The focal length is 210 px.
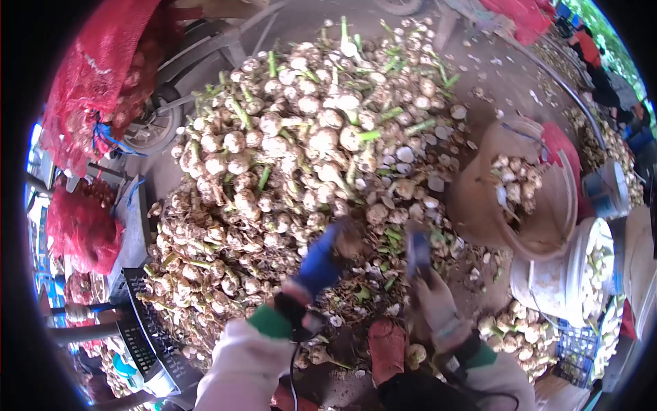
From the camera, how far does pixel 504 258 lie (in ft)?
1.65

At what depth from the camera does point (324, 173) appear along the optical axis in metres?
0.50

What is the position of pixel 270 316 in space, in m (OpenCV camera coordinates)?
(-0.125, 0.168, 0.295)

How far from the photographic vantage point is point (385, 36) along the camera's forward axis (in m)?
0.65

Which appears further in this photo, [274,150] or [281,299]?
[274,150]

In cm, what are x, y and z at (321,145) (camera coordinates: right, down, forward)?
(-5.8, -14.7, 45.0)

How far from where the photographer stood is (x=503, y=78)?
666 mm

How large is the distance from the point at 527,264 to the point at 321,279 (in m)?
0.54

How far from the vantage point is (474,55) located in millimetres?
699

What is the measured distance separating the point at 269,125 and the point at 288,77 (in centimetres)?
19.6

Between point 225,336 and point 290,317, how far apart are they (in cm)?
11.7

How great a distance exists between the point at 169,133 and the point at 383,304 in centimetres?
105.8

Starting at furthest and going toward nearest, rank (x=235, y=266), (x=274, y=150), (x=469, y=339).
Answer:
(x=235, y=266) > (x=274, y=150) > (x=469, y=339)

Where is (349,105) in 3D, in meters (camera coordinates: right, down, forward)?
(0.004, -0.248, 0.450)

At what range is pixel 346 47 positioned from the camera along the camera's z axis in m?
0.51

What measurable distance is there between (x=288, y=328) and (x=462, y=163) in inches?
24.85

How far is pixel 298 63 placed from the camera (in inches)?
18.63

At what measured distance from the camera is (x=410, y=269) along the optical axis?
0.41 m

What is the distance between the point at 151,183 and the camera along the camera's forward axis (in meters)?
0.65

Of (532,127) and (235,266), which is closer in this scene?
(532,127)

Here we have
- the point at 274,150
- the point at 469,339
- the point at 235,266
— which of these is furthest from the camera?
the point at 235,266

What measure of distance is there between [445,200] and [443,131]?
0.24 meters
